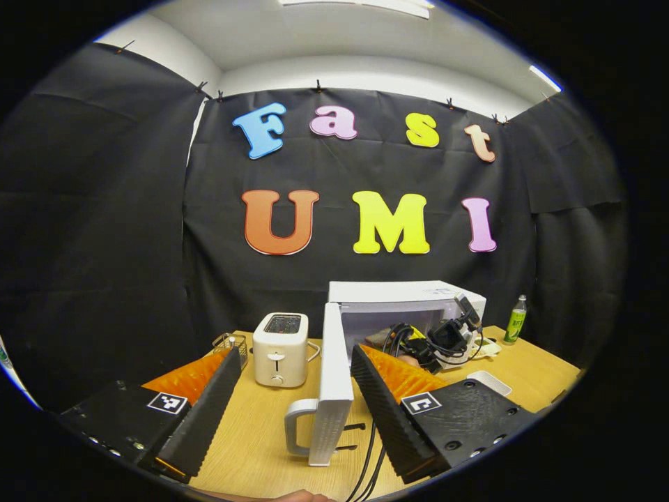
1. Estimate the camera's range to the surface at (332, 91). Measure in inches. Tell me briefly.
34.4 inches or so.
2. Which is farther from the spot the photo was taken from, the surface at (357, 208) or the surface at (420, 314)? Answer in a sentence.
The surface at (357, 208) is the farther one.
3. How far is the surface at (258, 198) from me, looking through this camera? Measure in inches. Answer in a sentence.
I'd estimate 32.9 inches.
4. Would you say the surface at (235, 132) lies more than 20 inches from where the camera is?
Yes
5. Work out how far the surface at (195, 196) is from the camera's viewpoint. Measure in inches. Tell me briefly.
Somewhere near 30.4 inches.
6. Find the depth of the surface at (284, 208). Measure in inches. Tell me briefly.
33.4 inches, roughly.
7. Give an estimate of the distance between the surface at (258, 198) and the surface at (235, 132). Measure in inches. Tell me briefly.
Close to 16.4 inches.
